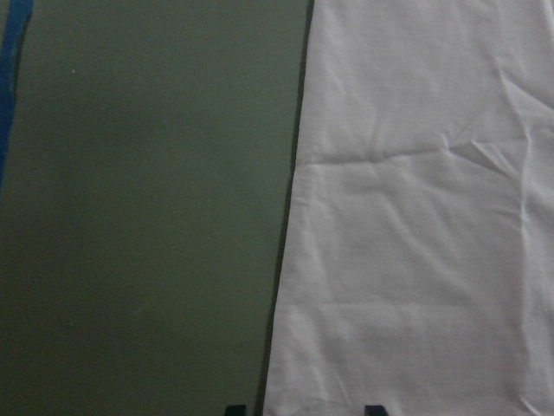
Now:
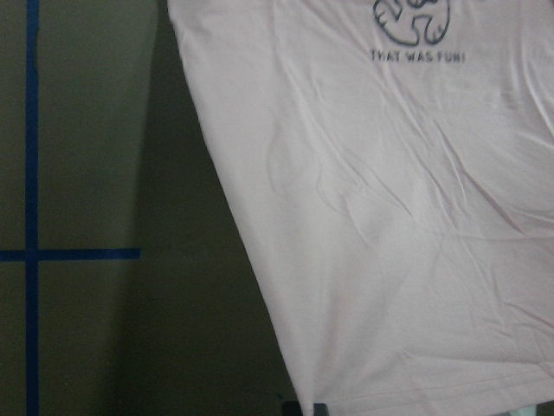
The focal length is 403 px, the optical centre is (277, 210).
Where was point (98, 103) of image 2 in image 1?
[125, 157]
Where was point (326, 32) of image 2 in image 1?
out of view
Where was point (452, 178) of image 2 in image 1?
out of view
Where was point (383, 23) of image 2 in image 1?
out of view
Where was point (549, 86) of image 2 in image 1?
out of view
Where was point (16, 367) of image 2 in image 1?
out of view
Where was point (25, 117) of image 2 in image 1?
out of view
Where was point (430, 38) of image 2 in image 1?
out of view
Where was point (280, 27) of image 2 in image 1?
out of view
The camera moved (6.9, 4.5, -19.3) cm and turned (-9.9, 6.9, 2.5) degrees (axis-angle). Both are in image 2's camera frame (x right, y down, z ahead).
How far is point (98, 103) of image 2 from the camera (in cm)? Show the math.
Match in image 1: (125, 157)
Lens distortion: small
Corrected for the turn = (125, 157) rotated by (9.9, -6.9, -2.5) degrees = (55, 87)
Shift in x = 55 - 98 = -43 px
Pixels from centre = 55 - 277 = -222 px
Depth = (focal length * move right - pixels from centre * move ahead) / shift = (403 * 6.9 - (-222) * (-19.3)) / (-43) = (2780.7 - 4284.6) / (-43) = -1503.9 / (-43) = 35.0 cm
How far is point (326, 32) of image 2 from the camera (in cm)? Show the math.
Match in image 1: out of view, so can't triangulate
Estimated depth ~ 31.5 cm
